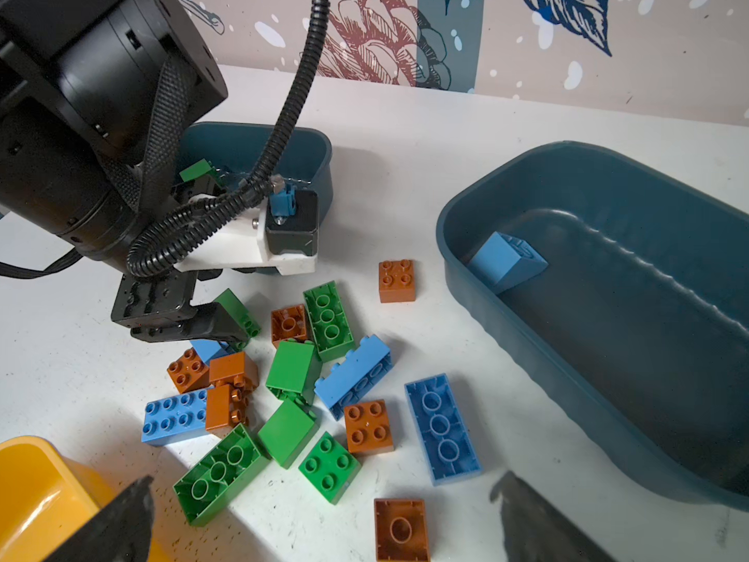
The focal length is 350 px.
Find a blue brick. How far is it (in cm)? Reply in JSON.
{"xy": [507, 260], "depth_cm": 28.2}
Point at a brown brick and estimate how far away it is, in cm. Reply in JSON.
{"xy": [401, 530], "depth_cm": 21.9}
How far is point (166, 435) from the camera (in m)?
0.29
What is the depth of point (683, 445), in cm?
22.2
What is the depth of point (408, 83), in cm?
53.1
